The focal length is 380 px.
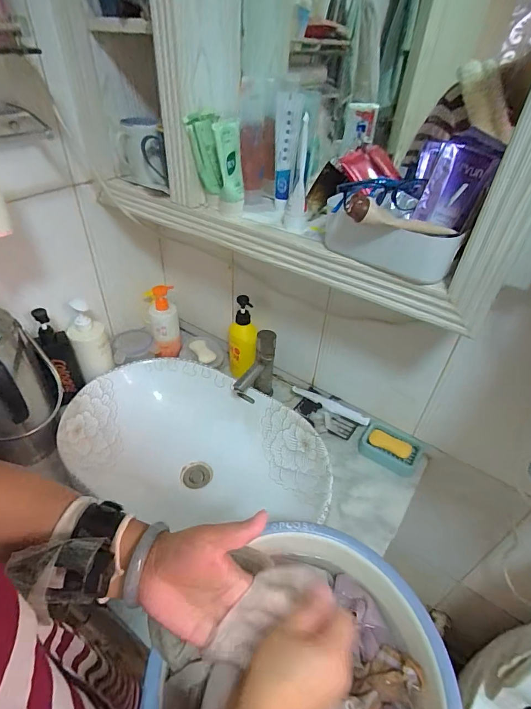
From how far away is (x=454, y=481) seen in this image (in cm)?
83.1

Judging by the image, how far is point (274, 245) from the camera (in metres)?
0.597

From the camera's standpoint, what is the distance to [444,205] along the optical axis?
515 millimetres

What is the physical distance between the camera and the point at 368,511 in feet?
2.385

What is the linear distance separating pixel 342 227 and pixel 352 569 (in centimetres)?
47.9

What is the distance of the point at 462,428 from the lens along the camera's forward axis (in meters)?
0.765

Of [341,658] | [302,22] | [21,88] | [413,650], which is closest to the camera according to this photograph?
[341,658]

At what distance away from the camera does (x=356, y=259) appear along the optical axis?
1.741 feet

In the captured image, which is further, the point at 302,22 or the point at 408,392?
the point at 302,22

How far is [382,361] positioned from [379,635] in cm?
47.3

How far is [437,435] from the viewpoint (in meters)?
0.800

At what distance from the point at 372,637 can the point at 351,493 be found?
0.281m

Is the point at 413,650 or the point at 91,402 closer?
the point at 413,650

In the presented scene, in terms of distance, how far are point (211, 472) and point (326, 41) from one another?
118.8cm

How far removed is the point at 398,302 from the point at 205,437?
560mm

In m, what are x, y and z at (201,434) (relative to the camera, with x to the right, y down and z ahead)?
(-0.153, 0.192, 0.898)

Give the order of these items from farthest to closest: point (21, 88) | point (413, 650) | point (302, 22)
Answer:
point (302, 22), point (21, 88), point (413, 650)

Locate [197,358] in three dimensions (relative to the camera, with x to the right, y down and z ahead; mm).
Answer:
(-180, 11, 1002)

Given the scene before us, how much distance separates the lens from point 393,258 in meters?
0.498

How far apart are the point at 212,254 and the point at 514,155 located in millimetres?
585

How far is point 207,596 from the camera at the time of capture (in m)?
0.335

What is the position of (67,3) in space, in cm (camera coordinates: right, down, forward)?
(-31.5, -55.4, 61.3)

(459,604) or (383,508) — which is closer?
(383,508)
